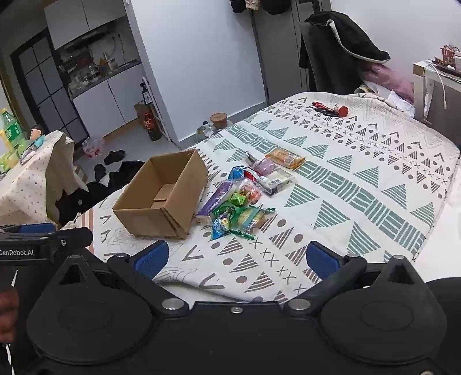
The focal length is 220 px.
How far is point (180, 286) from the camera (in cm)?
34.3
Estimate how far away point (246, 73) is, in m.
1.654
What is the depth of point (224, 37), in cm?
137.8
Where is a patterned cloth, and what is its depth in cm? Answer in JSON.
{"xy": [368, 190], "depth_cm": 39.8}
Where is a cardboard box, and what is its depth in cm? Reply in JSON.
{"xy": [170, 177], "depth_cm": 58.3}
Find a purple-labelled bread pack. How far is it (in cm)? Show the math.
Position in the image: (226, 189)
Opposite edges: (200, 222), (232, 181)
Apparent size = √((232 − 200)² + (222 − 181)²) = 52 px
Physical size ≈ 11.7 cm
Depth = focal length × physical size / apparent size = 220 × 11.7 / 52 = 49.5 cm
